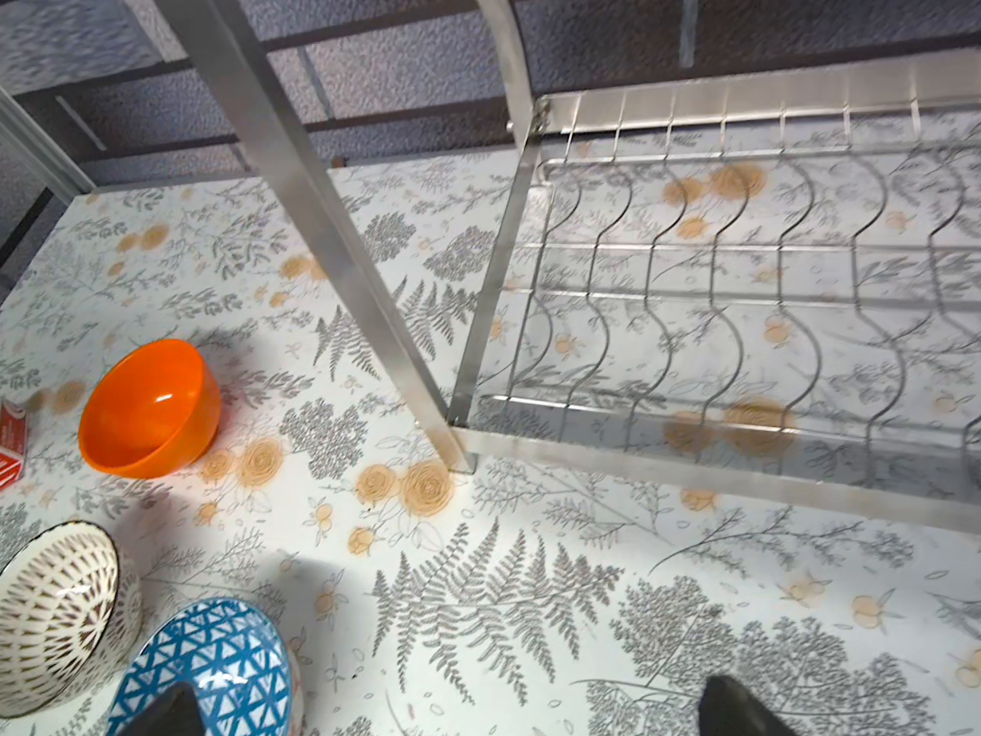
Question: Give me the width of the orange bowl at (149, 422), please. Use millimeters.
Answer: About 119 millimeters, judging by the image.

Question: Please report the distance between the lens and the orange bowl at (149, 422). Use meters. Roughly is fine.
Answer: 0.46 meters.

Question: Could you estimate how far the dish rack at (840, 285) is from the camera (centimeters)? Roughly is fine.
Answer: I'd say 36 centimeters.

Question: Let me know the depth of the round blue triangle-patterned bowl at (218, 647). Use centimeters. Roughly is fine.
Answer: The depth is 34 centimeters.

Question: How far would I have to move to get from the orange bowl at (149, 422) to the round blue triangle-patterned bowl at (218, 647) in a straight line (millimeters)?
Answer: The distance is about 211 millimeters.

